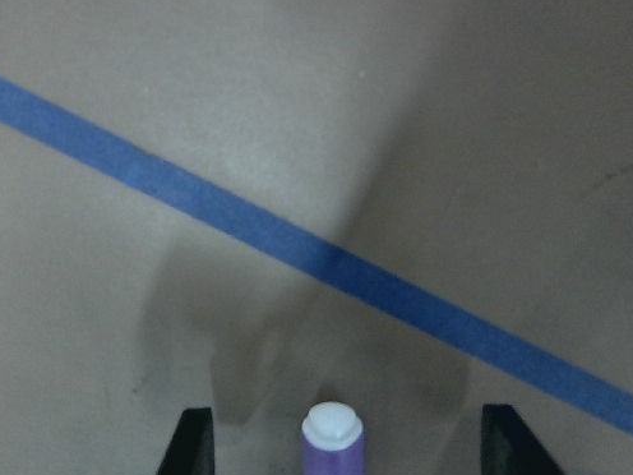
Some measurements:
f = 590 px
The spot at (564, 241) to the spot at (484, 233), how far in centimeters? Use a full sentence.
The real-world distance between the spot at (564, 241) and the spot at (484, 233) is approximately 1.9cm.
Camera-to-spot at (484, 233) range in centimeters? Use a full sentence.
The range from the camera to the spot at (484, 233) is 14.4cm.
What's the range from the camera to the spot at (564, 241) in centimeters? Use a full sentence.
The camera's distance to the spot at (564, 241) comes out to 14.4cm.
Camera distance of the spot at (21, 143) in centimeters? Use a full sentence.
The depth of the spot at (21, 143) is 14.0cm.
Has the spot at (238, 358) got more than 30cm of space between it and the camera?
nope
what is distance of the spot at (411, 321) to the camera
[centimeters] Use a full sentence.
The depth of the spot at (411, 321) is 15.2cm.
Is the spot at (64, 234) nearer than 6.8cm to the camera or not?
nope
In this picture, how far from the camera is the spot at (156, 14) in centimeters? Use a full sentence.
The distance between the lens and the spot at (156, 14) is 13.1cm.
